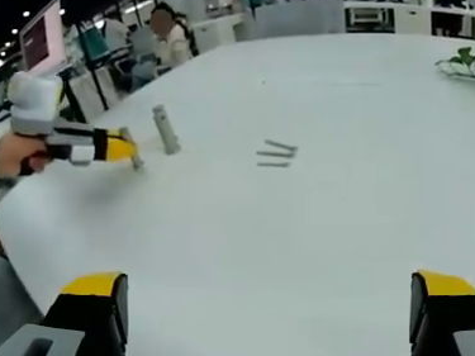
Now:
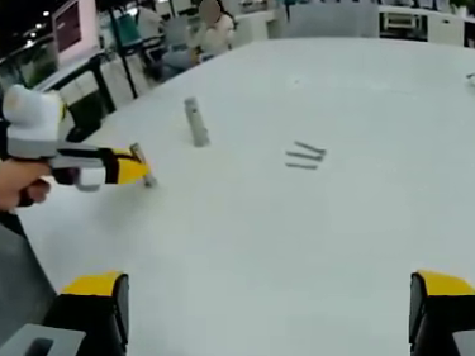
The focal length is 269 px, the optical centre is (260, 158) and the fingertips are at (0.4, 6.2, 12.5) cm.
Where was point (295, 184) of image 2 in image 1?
[269, 183]
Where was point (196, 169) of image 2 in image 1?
[170, 176]
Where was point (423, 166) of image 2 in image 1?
[397, 155]
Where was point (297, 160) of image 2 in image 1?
[268, 159]
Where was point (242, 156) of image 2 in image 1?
[214, 159]
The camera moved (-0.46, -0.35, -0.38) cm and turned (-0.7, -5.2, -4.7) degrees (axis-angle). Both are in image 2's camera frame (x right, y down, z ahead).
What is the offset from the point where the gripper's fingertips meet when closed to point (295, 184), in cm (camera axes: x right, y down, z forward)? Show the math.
Same point in image 1: (269, 183)
Lens distortion: small
Corrected for the turn = (269, 183) rotated by (0.7, 5.2, 4.7) degrees = (292, 182)
Parallax in x = 292 - 295 = -3 px, too small to triangulate
Estimated depth ≈ 30.1 cm
Right of the camera = (x - centre x) × depth / focal length = (295 - 260) × 30.1 / 269 = 3.9 cm
Down from the camera = (y - centre y) × depth / focal length = (184 - 158) × 30.1 / 269 = 2.9 cm
Offset = (right, down, depth) - fingertips = (3.9, 2.9, 30.1) - (0.4, 6.2, 12.5) = (3.5, -3.3, 17.6) cm
Would the fingertips close on that exact spot? no
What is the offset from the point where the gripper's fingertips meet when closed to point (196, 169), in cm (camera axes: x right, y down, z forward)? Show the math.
Same point in image 1: (170, 176)
Lens distortion: small
Corrected for the turn = (170, 176) rotated by (0.7, 5.2, 4.7) degrees = (195, 166)
Parallax in y = 166 - 169 = -3 px, too small to triangulate
Estimated depth ≈ 36.3 cm
Right of the camera ≈ -8.8 cm
Down from the camera ≈ 1.5 cm
Offset = (right, down, depth) - fingertips = (-8.8, 1.5, 36.3) - (0.4, 6.2, 12.5) = (-9.2, -4.7, 23.8) cm
Would the fingertips close on that exact spot? no
